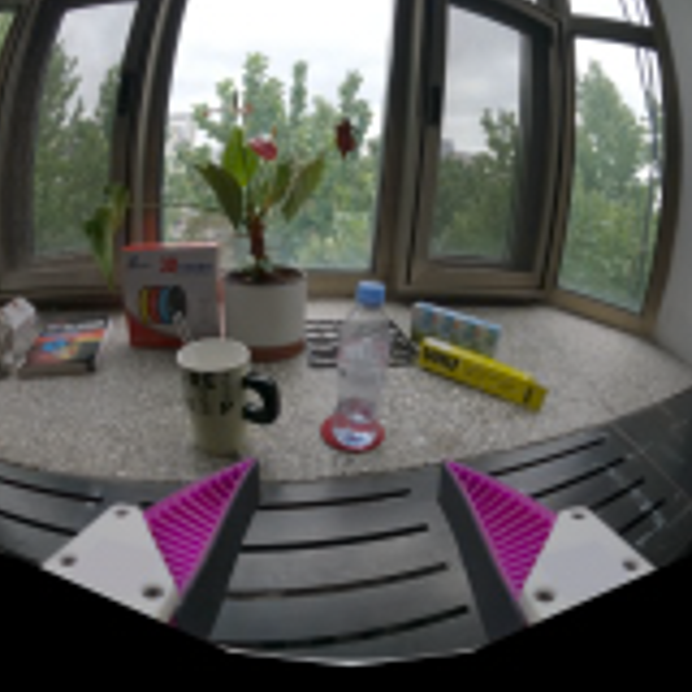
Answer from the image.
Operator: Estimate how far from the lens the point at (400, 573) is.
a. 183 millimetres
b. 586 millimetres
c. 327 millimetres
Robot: c. 327 millimetres
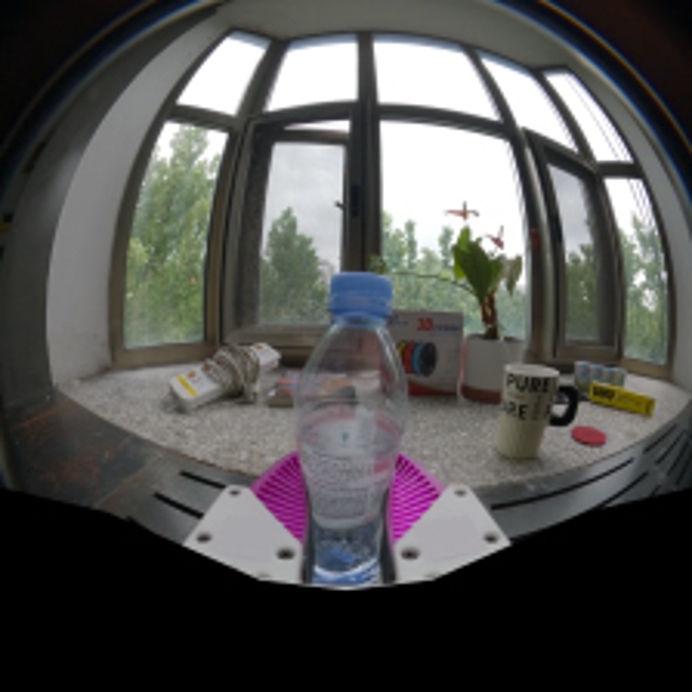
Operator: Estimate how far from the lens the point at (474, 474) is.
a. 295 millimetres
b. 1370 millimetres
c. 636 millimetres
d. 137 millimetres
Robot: a. 295 millimetres
